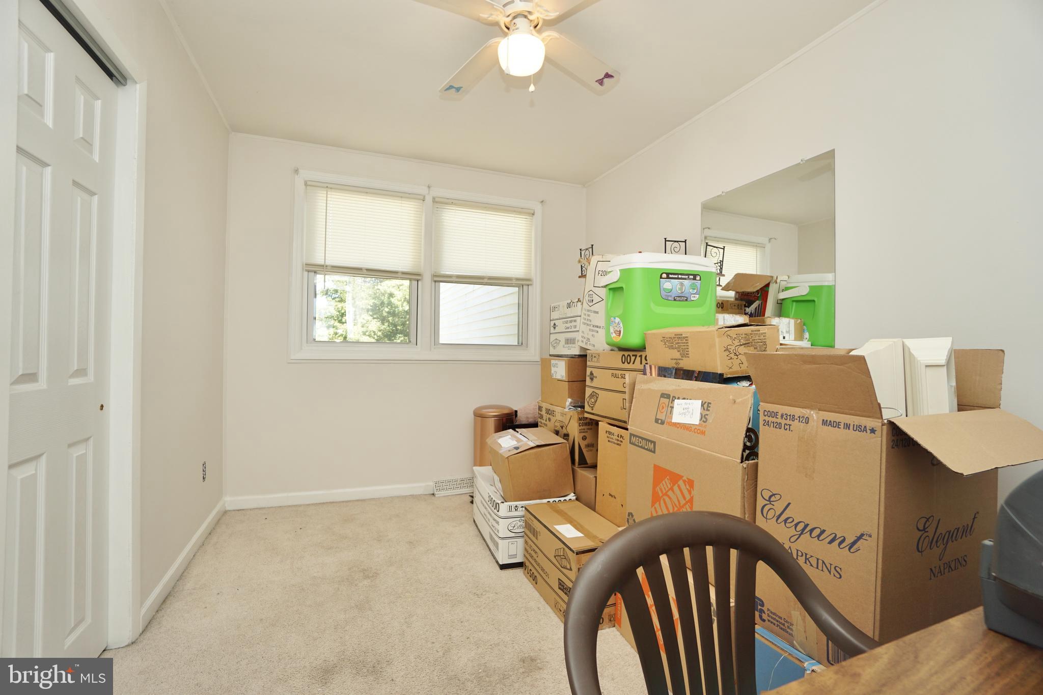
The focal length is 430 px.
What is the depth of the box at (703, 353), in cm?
155.6
